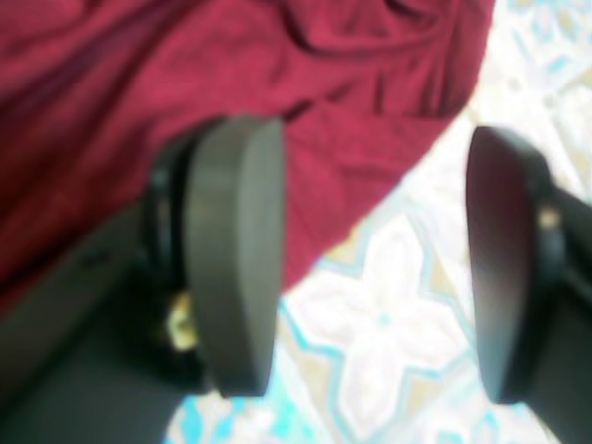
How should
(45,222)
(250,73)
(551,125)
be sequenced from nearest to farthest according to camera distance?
(45,222) < (250,73) < (551,125)

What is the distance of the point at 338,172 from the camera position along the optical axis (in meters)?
0.267

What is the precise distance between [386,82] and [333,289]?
93 millimetres

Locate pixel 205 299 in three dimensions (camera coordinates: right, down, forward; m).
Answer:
(-0.012, 0.010, 0.089)

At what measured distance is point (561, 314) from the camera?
81 mm

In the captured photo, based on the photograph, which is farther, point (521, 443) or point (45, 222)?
point (521, 443)

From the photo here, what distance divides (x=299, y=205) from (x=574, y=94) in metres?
0.175

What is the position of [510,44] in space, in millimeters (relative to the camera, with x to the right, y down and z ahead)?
(109, -90, 318)

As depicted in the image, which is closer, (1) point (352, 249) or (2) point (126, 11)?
(2) point (126, 11)

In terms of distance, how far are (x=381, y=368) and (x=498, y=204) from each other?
0.180m

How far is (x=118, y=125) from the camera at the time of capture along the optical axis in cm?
23.5

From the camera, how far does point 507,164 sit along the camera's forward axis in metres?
0.093

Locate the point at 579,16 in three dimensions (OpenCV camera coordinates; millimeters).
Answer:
(157, -114, 341)

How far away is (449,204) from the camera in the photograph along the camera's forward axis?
289mm

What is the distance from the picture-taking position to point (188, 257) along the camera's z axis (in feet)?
0.284

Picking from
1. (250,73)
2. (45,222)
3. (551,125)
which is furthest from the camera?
(551,125)

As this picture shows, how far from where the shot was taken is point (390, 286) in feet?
0.891

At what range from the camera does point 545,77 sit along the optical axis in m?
0.324

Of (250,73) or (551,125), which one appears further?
(551,125)

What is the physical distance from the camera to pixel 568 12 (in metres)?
0.338

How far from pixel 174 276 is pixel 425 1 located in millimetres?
235

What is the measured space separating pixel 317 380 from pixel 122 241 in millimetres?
175

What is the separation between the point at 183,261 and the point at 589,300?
0.051 meters
